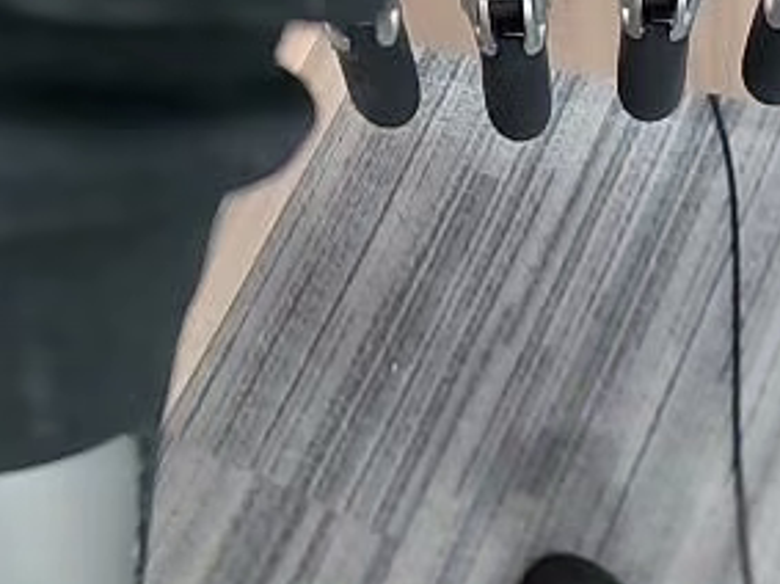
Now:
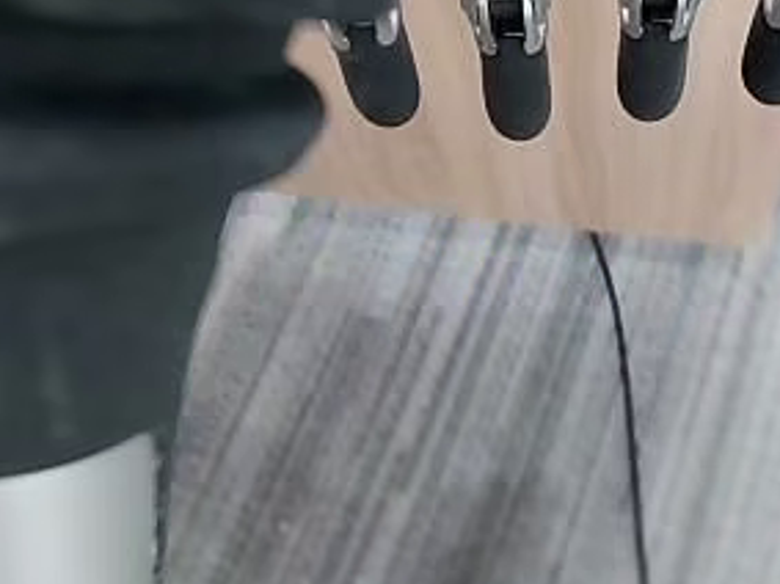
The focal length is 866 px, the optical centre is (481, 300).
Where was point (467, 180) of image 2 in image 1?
[591, 35]
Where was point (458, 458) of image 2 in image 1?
[563, 318]
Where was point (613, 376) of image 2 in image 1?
[723, 248]
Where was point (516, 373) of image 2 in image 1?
[625, 241]
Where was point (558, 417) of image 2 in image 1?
[663, 286]
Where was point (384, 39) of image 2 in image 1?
on the gripper
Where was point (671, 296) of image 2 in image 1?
out of view
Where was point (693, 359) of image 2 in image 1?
out of view
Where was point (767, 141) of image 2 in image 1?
out of view
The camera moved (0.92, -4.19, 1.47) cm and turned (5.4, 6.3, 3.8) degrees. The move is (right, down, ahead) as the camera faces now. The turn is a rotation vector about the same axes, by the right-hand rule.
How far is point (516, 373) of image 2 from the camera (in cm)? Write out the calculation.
Match in image 1: (625, 241)
Lens distortion: small
Corrected for the turn = (625, 241) rotated by (-5.4, -6.3, -3.8) degrees = (527, 317)
Shift in y = 317 - 373 = -56 px
Pixels from centre = 317 - 300 = 17 px
Depth = (focal length * move down - pixels from centre * move ahead) / shift = (866 * (-4.19) - 17 * 1.47) / (-56) = (-3628.54 - 24.99) / (-56) = -3653.53 / (-56) = 65.2 cm
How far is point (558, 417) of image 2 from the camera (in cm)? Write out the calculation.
Match in image 1: (663, 286)
Lens distortion: small
Corrected for the turn = (663, 286) rotated by (-5.4, -6.3, -3.8) degrees = (567, 359)
Shift in y = 359 - 417 = -58 px
Pixels from centre = 359 - 300 = 59 px
Depth = (focal length * move down - pixels from centre * move ahead) / shift = (866 * (-4.19) - 59 * 1.47) / (-58) = (-3628.54 - 86.73) / (-58) = -3715.27 / (-58) = 64.1 cm
